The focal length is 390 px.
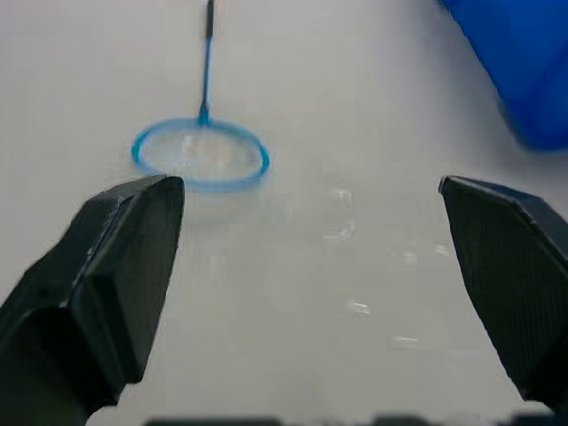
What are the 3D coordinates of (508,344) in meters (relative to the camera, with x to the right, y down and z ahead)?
(0.042, 0.025, 0.071)

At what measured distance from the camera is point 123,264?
0.062 metres

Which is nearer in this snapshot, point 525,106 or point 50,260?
point 50,260

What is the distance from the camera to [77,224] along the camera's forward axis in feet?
0.217

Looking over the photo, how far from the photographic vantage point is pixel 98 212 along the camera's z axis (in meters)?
0.068

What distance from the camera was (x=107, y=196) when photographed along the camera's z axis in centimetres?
7.4

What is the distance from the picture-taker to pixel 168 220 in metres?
0.088

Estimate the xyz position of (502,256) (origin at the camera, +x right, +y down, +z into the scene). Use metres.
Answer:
(0.042, 0.008, 0.073)

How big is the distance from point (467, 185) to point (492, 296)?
2.5cm

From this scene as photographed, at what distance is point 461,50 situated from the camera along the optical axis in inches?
13.02

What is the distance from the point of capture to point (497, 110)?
11.48 inches

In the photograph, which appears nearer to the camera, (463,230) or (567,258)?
(567,258)

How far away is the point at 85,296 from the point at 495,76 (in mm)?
336

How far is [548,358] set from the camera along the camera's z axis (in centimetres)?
6.2

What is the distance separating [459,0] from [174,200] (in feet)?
1.193

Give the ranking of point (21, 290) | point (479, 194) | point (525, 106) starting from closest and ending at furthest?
1. point (21, 290)
2. point (479, 194)
3. point (525, 106)

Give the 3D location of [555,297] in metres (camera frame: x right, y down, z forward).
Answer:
(0.043, 0.013, 0.060)

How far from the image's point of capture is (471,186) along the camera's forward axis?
84 millimetres

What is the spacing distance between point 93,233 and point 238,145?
7.17 inches

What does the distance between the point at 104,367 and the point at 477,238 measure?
0.075 metres

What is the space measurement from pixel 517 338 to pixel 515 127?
26.5 cm

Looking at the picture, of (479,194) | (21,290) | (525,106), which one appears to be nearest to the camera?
(21,290)
